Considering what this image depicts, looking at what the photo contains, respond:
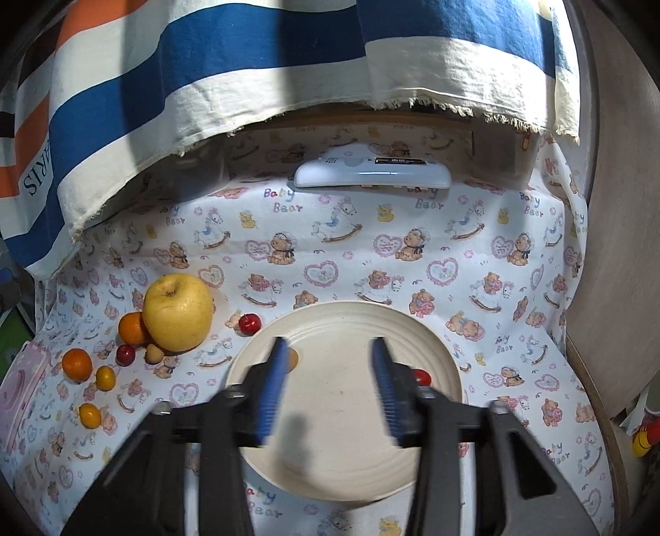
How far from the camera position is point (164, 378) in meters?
0.22

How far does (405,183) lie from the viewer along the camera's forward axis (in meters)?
0.20

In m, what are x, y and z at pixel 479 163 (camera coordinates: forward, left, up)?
(0.227, -0.168, 0.129)

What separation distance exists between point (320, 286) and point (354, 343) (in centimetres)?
7.3

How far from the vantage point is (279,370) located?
0.315 ft

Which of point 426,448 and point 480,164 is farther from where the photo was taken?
point 480,164

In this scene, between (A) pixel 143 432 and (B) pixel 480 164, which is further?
(B) pixel 480 164

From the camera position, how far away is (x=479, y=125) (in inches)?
7.91

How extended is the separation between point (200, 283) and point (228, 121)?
174mm

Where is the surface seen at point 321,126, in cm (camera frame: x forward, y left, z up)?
(29.7, 1.1, 20.3)

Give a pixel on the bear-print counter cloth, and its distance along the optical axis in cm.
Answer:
(351, 256), 25.5 cm

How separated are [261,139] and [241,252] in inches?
6.63

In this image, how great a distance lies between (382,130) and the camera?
0.29 m

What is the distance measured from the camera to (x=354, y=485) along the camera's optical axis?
13.0 cm

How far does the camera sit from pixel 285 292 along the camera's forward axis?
0.28 metres

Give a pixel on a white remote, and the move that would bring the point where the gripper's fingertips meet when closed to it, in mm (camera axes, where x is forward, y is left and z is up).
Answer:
[373,174], offset (68, -35, 123)

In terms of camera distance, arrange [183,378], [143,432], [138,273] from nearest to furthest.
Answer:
[143,432]
[183,378]
[138,273]

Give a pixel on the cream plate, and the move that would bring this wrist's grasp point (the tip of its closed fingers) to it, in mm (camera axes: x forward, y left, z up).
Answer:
(437, 351), offset (81, -97, -30)

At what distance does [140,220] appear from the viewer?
0.24 m

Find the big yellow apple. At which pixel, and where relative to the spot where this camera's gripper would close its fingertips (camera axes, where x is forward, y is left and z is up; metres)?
(178, 312), offset (0.090, 0.153, 0.002)

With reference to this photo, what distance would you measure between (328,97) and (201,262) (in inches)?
8.95
